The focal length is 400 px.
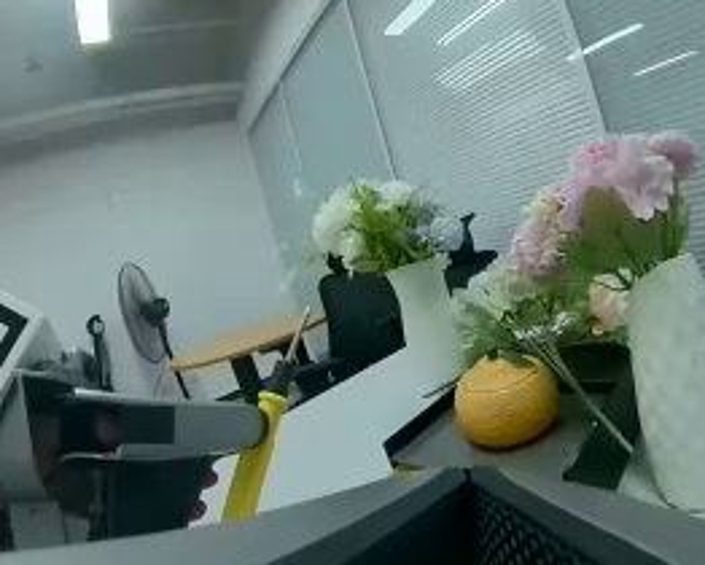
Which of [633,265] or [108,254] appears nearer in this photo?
[633,265]

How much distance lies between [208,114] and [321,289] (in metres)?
2.71

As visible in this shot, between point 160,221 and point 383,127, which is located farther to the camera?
point 160,221

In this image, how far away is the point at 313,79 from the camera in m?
2.47

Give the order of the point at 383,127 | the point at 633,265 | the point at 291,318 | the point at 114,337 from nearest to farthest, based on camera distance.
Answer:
the point at 633,265
the point at 383,127
the point at 291,318
the point at 114,337

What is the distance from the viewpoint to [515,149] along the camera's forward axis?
1278 mm

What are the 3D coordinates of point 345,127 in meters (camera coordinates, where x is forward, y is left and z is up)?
(2.270, 0.063, 0.877)

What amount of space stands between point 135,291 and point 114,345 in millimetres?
524

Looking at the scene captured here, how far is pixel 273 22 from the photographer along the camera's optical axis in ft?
9.09

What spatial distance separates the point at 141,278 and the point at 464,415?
3711 millimetres

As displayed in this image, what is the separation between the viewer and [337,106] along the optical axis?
7.487 ft

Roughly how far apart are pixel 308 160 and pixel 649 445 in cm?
284.6

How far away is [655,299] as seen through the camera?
0.22 m

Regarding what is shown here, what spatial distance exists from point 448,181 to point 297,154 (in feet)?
5.47

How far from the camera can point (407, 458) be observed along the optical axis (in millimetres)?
390

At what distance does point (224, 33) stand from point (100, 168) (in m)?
1.65

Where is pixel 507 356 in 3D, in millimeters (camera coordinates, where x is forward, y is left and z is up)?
(350, -139, -70)

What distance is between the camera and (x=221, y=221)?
12.914 ft

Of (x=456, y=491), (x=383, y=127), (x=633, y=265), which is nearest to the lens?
(x=456, y=491)

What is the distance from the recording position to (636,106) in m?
0.86

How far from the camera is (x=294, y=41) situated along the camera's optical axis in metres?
2.53

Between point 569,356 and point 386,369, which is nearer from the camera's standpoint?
point 569,356

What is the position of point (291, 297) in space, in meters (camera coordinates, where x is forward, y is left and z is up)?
(4.057, 0.588, -0.143)
